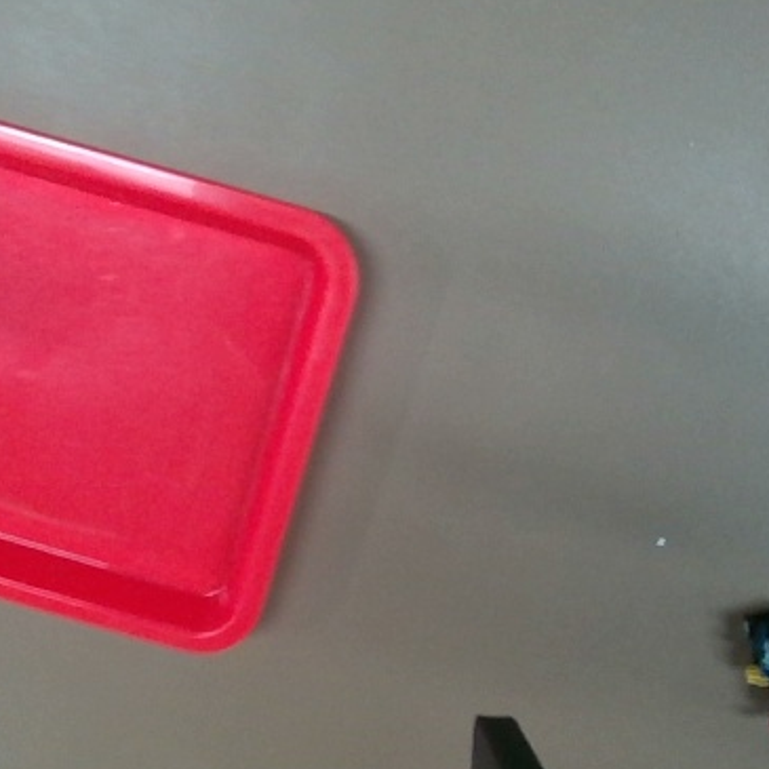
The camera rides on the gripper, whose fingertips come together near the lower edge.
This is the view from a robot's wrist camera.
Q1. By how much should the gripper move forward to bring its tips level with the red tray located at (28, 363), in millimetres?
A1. Projected onto the approach axis, the distance from the fingertips to the red tray comes to 312 millimetres.

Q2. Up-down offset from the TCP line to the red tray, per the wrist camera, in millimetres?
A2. The gripper's vertical error to the red tray, expressed in its own frame, is 88 millimetres up.

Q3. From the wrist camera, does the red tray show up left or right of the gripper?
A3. To line up with the red tray, the gripper must shift left.

